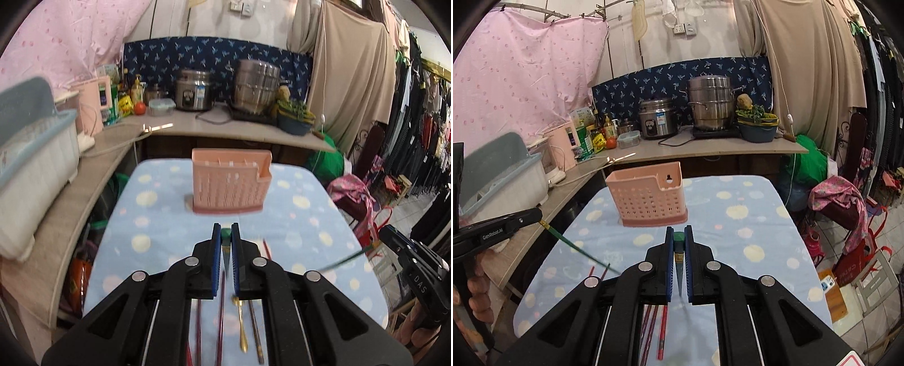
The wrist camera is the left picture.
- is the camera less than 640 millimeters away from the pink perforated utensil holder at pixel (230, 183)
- yes
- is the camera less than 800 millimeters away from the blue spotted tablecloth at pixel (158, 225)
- yes
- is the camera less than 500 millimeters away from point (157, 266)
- yes
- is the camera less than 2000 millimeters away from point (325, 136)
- yes
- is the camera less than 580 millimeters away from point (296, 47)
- no
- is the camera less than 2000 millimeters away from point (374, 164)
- yes
